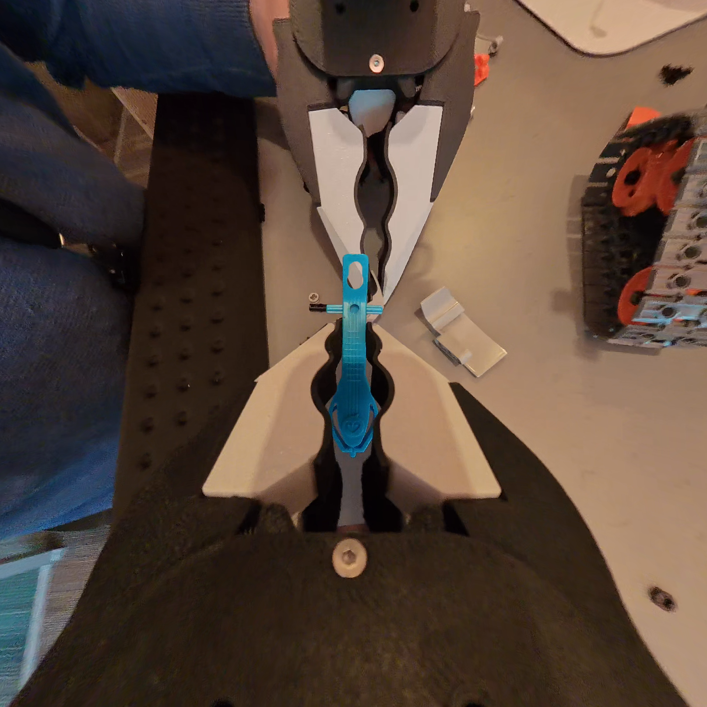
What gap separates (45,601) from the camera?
1.280 metres

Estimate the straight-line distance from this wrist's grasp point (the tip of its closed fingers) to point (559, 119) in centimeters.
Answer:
24.0

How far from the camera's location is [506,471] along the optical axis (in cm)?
6.8

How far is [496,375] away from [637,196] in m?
0.127

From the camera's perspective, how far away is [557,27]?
252mm

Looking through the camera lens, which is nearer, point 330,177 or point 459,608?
point 459,608

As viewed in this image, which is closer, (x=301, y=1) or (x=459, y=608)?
(x=459, y=608)

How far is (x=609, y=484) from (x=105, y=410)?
0.312 meters

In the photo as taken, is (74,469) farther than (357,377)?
Yes

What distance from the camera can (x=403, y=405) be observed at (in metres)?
0.086

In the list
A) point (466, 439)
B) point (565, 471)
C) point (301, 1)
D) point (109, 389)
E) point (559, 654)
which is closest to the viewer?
point (559, 654)

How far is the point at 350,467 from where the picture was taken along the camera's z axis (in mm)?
176

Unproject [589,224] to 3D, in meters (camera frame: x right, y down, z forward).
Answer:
(0.153, -0.084, 0.192)

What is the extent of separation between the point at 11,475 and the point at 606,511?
335mm

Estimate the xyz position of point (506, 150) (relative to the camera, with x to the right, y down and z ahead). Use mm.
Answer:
(117, -155, 227)

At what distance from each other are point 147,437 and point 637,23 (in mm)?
479

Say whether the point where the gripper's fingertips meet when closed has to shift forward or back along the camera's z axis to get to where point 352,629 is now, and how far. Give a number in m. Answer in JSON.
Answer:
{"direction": "back", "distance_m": 0.110}

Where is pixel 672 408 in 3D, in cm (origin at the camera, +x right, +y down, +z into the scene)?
(16.8, 2.9, 15.6)

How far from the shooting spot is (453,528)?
0.201 feet

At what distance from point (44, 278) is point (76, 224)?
44 mm

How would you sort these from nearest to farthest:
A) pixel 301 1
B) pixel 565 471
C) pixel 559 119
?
pixel 301 1 → pixel 565 471 → pixel 559 119

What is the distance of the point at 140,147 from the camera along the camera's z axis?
2.000 metres

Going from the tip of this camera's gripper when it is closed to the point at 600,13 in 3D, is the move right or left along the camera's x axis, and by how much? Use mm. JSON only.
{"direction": "right", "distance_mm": 207}

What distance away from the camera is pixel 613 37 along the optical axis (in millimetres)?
238

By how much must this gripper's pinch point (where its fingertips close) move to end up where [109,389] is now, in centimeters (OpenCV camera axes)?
(-16.9, 4.0, 5.3)

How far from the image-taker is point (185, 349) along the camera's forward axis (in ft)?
0.653

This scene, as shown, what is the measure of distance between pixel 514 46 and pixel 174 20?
0.271 metres
